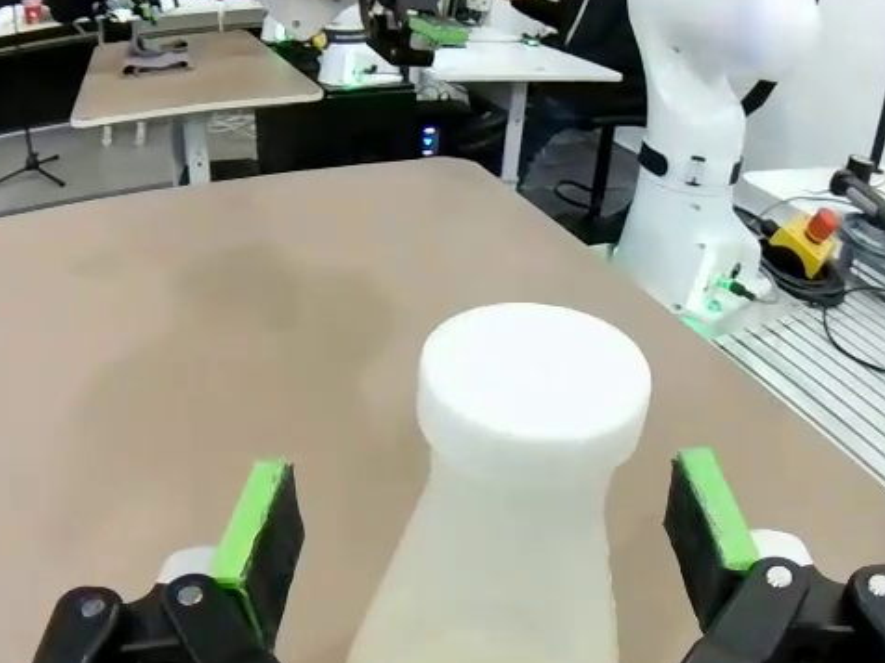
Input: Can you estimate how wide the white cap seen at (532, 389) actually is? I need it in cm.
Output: around 4.8cm
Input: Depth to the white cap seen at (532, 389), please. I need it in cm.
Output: around 13.7cm
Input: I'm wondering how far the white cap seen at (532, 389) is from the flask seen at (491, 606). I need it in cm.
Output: around 5.6cm
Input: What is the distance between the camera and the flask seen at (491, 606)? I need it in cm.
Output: around 14.7cm
